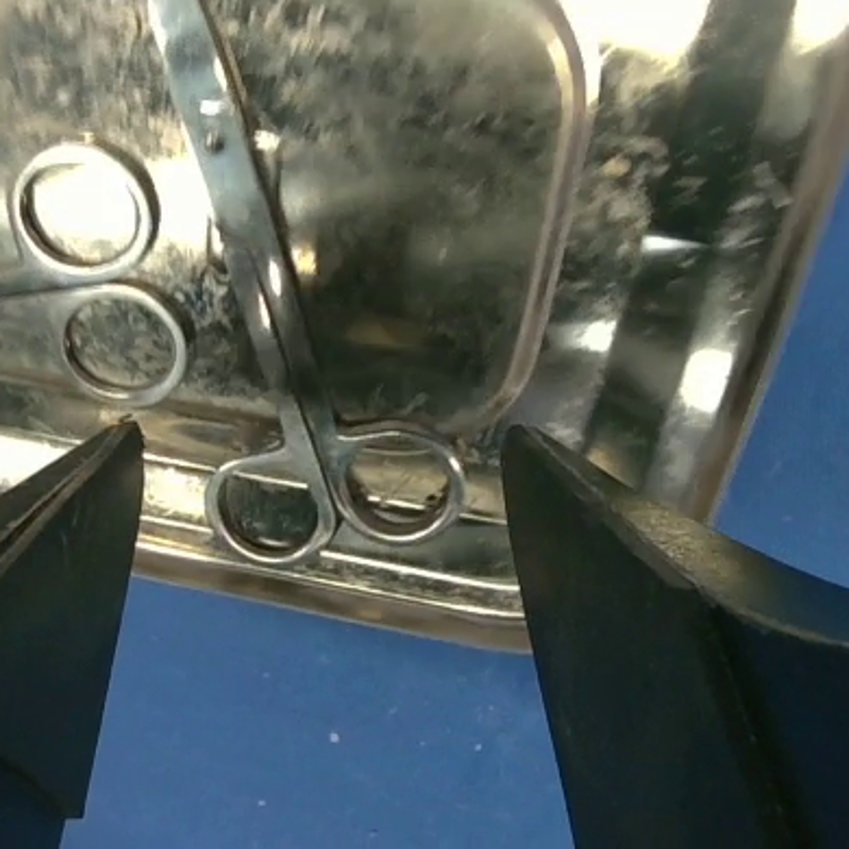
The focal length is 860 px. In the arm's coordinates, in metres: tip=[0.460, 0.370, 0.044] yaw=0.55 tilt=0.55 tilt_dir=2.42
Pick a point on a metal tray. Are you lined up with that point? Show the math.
Metal tray: at (560, 48)
Going straight down, the gripper lands at: (339, 396)
Gap right in the image ≈ 0.036 m
Gap up in the image ≈ 0.065 m
Image right, in the arm's axes = (cos(yaw), sin(yaw)) = (cos(0.55), sin(0.55)) = (0.853, 0.523)
Image up, in the arm's axes = (-sin(yaw), cos(yaw)) = (-0.523, 0.853)
Move = gap right × image right + gap up × image up = 0.036 × (0.853, 0.523) + 0.065 × (-0.523, 0.853) = (-0.003, 0.074) m
Goal = tip + move = (0.460, 0.370) + (-0.003, 0.074) = (0.457, 0.444) m
Length of the move = √((-0.003)² + 0.074²) = 0.074 m
Lined up (within 0.02 m)? 0.074 ≥ 0.02, so no
